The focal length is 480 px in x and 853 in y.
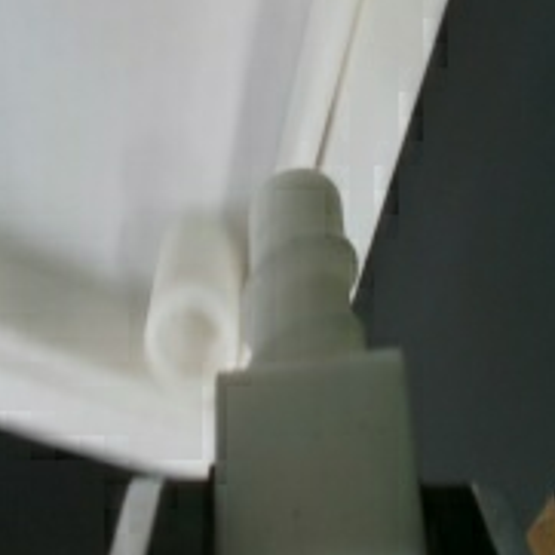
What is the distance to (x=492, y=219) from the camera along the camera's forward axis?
192 millimetres

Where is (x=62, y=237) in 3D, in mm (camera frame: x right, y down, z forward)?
(-84, -9, 191)

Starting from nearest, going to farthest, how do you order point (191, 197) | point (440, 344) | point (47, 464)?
point (191, 197), point (440, 344), point (47, 464)

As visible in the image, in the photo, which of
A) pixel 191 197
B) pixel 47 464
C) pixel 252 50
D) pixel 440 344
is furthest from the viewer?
pixel 47 464

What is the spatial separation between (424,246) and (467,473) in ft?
0.307

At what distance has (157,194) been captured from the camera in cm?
18.3

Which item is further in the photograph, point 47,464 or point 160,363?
point 47,464

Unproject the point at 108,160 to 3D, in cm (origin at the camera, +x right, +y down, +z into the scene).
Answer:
(-6.2, -2.4, 17.8)

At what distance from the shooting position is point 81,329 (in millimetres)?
195

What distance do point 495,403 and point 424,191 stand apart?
0.277 ft

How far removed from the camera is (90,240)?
19.2cm

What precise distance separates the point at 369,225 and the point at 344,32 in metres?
0.038

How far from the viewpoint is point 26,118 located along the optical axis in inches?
6.76

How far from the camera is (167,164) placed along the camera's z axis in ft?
0.585

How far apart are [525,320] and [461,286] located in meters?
0.033

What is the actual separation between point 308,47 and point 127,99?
65 mm

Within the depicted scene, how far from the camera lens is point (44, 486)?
0.256m

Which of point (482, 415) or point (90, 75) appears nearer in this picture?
point (90, 75)

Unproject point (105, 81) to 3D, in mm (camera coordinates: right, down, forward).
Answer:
(-59, -38, 166)

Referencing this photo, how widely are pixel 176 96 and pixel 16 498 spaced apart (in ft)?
0.561

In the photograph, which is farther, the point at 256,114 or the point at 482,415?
the point at 482,415

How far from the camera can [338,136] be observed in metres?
0.143

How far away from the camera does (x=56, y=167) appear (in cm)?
17.9
